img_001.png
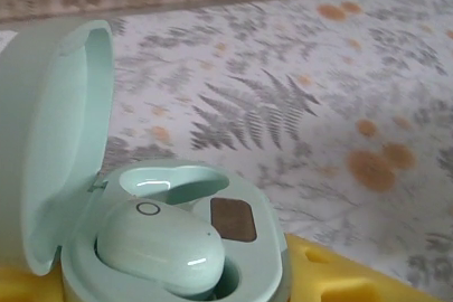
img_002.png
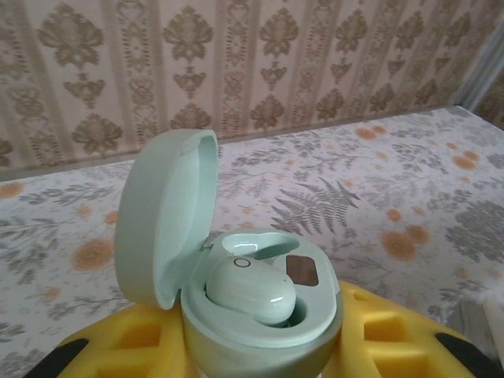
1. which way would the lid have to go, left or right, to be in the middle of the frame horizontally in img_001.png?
Right
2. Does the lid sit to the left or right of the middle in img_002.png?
Left
